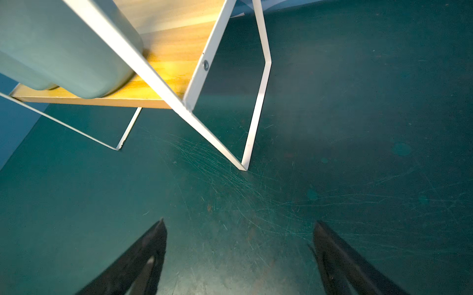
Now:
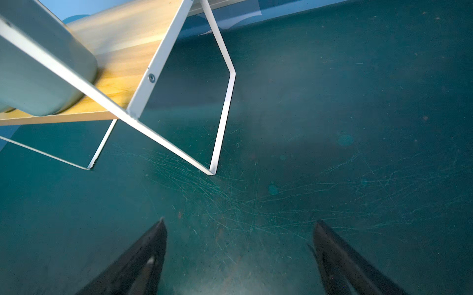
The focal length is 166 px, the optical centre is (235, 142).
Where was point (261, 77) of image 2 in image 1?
[301, 69]
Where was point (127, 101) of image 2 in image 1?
[182, 90]
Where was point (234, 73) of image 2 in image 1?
[270, 62]
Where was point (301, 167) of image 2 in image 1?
[346, 174]
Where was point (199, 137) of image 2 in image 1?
[231, 129]
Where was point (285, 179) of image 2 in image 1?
[327, 184]
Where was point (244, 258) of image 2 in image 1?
[277, 263]
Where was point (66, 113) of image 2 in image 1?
[113, 97]
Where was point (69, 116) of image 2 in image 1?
[115, 101]
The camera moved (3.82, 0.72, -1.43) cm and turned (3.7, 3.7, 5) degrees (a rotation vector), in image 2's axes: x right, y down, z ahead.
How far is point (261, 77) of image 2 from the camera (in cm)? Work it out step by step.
Match in image 1: (301, 69)
Lens distortion: small, but non-square pixels can throw off triangulation
Depth by eye ≈ 33.0 cm
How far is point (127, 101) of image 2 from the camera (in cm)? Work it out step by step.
Match in image 1: (182, 90)
Lens distortion: small
Without the rotation = (182, 90) rotated by (-3.7, -3.7, -5) degrees = (167, 106)
Shift in x = 167 − 127 = 40 px
Pixels from centre = 167 − 235 = -68 px
Depth = (focal length × move right − pixels from centre × move ahead) / shift = (166 × 3.82 − (-68) × (-1.43)) / 40 = (634.12 − 97.24) / 40 = 536.88 / 40 = 13.4 cm
